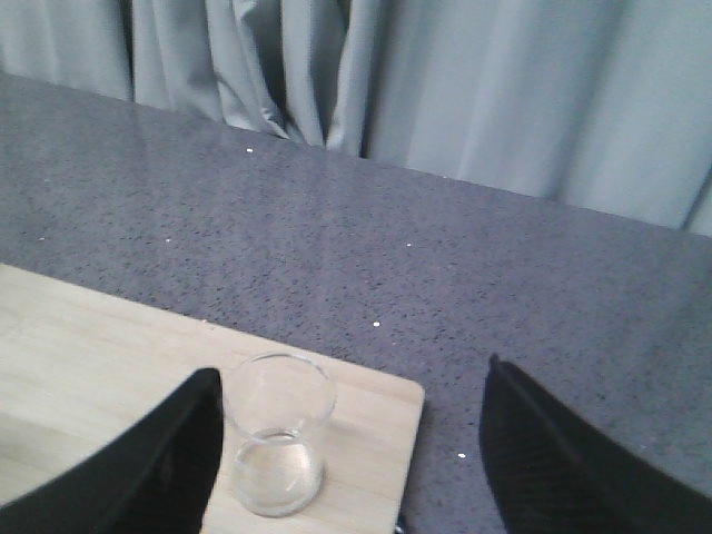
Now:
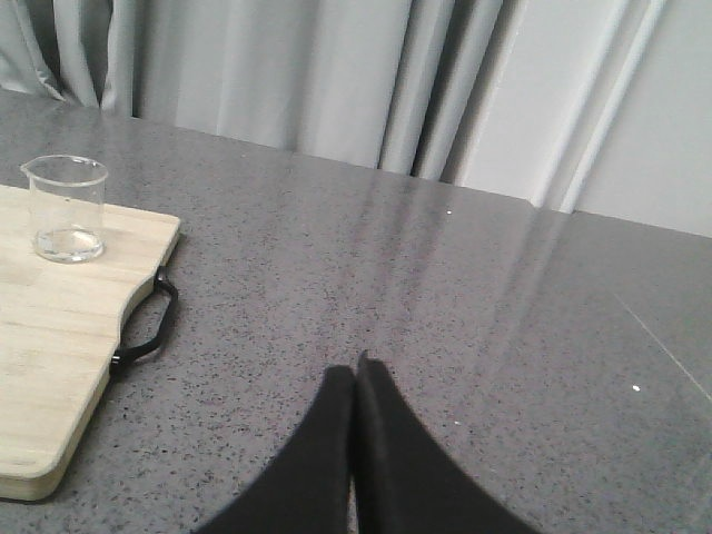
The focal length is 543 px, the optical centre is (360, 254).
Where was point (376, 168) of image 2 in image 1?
[683, 229]
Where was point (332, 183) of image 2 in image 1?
[622, 267]
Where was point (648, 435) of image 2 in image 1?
out of view
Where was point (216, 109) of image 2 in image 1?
[460, 146]
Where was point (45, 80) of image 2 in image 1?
[269, 117]
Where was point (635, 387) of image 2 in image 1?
out of view
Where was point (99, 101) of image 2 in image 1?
[324, 138]
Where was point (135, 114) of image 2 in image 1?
[363, 153]
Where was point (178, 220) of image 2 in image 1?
[422, 394]
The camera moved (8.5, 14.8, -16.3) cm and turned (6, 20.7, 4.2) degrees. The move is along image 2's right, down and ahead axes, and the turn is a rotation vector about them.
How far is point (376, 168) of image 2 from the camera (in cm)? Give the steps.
Same point in image 1: (683, 229)
Lens distortion: small
With the camera's turn undone = (683, 229) rotated by (-6, -20.7, -4.2) degrees = (456, 272)
Shift in y = 272 - 168 = 104 px
Pixels from centre = 272 - 254 = 18 px
Depth = (focal length × move down - pixels from centre × move ahead) / shift = (543 × 14.8 - 18 × (-16.3)) / 104 = (8036.4 - (-293.4)) / 104 = 8329.8 / 104 = 80.1 cm
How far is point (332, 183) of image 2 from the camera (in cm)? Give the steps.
Same point in image 1: (622, 267)
Lens distortion: small
With the camera's turn undone = (622, 267) rotated by (-6, -20.7, -4.2) degrees = (411, 310)
Shift in y = 310 - 183 = 127 px
Pixels from centre = 310 - 254 = 56 px
Depth = (focal length × move down - pixels from centre × move ahead) / shift = (543 × 14.8 - 56 × (-16.3)) / 127 = (8036.4 - (-912.8)) / 127 = 8949.2 / 127 = 70.5 cm
